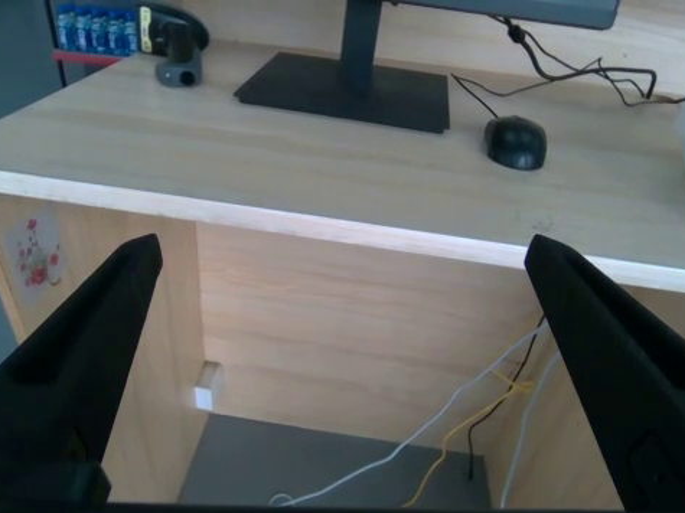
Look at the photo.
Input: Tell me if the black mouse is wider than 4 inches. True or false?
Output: false
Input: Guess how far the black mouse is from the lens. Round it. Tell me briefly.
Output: About 17 inches.
